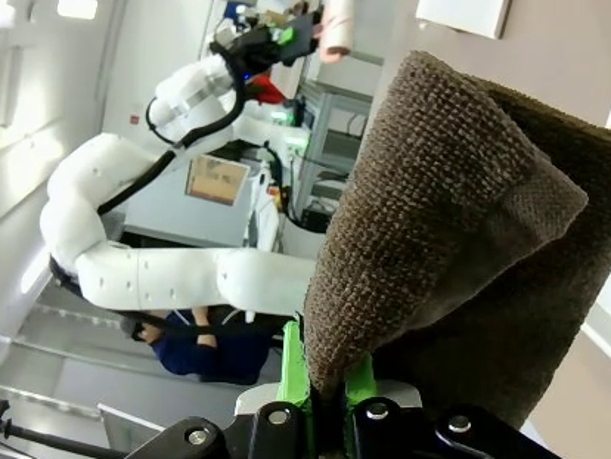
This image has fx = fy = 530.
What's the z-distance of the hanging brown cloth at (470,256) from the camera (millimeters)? 108 millimeters
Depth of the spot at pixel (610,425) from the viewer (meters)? 0.343 meters
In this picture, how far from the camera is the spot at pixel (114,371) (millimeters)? 3964 millimeters
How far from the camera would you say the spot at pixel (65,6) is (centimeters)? 368.8 centimeters
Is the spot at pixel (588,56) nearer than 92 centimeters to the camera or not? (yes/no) Yes
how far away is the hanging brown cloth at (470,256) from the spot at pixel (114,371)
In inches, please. 169.1 inches
